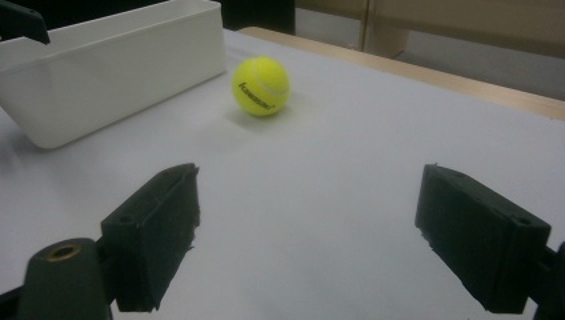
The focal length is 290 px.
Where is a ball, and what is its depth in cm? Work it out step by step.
Pixel: (261, 86)
Opposite edges: (261, 56), (261, 116)
Span in pixels = 116 - 56 = 60 px
Physical span ~ 6.6 cm
Distance from the camera = focal length * physical span / span in pixels = 290 * 6.6 / 60 = 31.9 cm
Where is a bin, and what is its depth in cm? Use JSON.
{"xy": [113, 71], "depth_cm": 32.6}
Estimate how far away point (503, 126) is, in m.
0.314
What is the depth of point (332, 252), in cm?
21.2
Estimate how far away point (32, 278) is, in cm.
5.1
